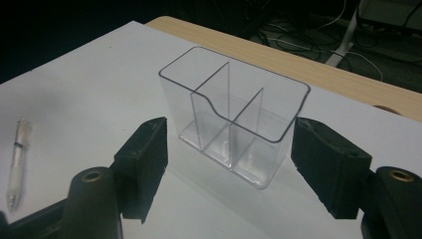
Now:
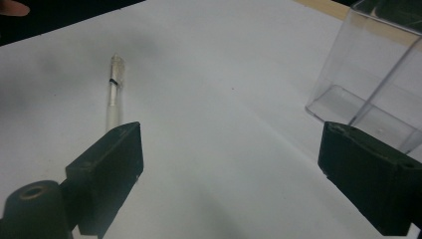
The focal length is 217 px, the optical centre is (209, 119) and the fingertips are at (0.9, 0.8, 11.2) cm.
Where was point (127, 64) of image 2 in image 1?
[35, 123]
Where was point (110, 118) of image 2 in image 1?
[13, 178]
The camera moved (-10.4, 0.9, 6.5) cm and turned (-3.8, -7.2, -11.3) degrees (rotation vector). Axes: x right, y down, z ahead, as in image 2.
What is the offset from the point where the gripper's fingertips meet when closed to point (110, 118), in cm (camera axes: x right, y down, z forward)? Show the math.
Same point in image 1: (13, 178)
Lens distortion: small
With the camera's turn undone = (13, 178) rotated by (3.8, 7.2, 11.3) degrees = (54, 125)
Disparity in x = 54 - 110 = -56 px
Pixels from centre = 54 - 209 = -155 px
Depth = (focal length * move right - pixels from centre * move ahead) / disparity = (217 * (-10.4) - (-155) * 6.5) / (-56) = (-2256.8 - (-1007.5)) / (-56) = -1249.3 / (-56) = 22.3 cm
Right of the camera = (x - centre x) * depth / focal length = (110 - 209) * 22.3 / 217 = -10.2 cm
Down from the camera = (y - centre y) * depth / focal length = (118 - 119) * 22.3 / 217 = -0.1 cm
Offset = (right, down, depth) - fingertips = (-10.2, -0.1, 22.3) - (0.9, 0.8, 11.2) = (-11.1, -0.9, 11.1) cm
If I closed now, would that point be between the fingertips? no
